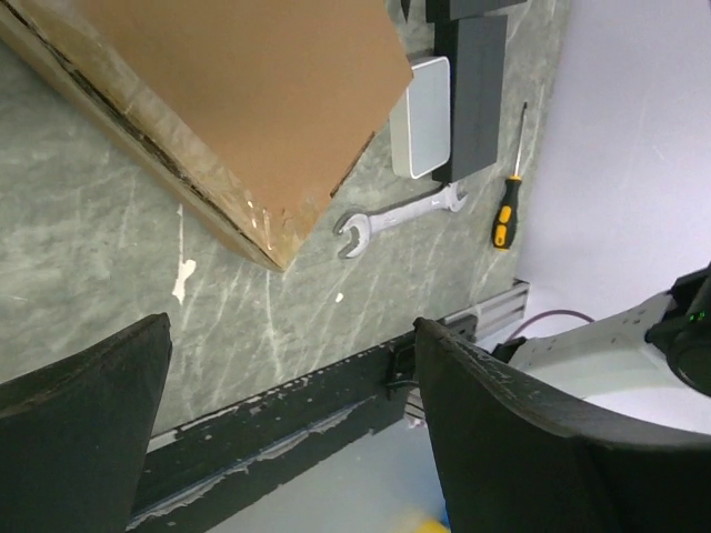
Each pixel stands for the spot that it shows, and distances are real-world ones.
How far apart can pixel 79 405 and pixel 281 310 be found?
1.081 feet

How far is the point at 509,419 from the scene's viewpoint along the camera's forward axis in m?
0.08

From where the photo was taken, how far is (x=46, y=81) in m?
0.23

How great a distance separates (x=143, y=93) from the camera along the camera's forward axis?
0.22 m

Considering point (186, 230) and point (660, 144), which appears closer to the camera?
point (186, 230)

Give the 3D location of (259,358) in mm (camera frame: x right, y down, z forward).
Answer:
(-84, 80, 410)

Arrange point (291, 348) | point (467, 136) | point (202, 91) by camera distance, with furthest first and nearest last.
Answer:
point (467, 136)
point (291, 348)
point (202, 91)

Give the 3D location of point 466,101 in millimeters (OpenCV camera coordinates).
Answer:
(112, -169, 503)

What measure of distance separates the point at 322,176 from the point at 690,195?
0.60m

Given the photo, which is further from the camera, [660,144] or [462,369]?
[660,144]

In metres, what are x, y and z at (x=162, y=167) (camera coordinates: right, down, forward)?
(-0.098, -0.050, 0.235)

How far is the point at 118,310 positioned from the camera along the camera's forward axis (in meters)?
0.30

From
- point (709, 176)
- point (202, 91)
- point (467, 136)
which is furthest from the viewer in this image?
point (709, 176)

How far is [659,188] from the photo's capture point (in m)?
0.71

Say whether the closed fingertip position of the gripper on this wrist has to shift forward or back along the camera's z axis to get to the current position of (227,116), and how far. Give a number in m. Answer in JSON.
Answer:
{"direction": "forward", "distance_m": 0.104}

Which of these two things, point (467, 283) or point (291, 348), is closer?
point (291, 348)

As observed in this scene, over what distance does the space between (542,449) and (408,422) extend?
61.1cm

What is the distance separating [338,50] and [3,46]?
0.18m

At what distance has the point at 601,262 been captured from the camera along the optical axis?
77.5 cm

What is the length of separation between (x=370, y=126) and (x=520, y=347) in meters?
0.32

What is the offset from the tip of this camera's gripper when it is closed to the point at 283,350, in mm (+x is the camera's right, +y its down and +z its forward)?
(-46, 58, 285)

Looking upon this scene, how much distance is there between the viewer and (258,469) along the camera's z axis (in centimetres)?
44.2

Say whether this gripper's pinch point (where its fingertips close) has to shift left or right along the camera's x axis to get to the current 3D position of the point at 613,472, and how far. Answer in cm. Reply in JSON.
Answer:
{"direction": "right", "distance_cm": 4.8}

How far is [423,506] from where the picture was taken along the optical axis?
0.78 m

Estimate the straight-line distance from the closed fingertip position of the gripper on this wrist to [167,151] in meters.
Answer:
0.14

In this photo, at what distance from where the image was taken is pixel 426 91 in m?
0.45

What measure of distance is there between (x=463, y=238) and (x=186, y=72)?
0.47 m
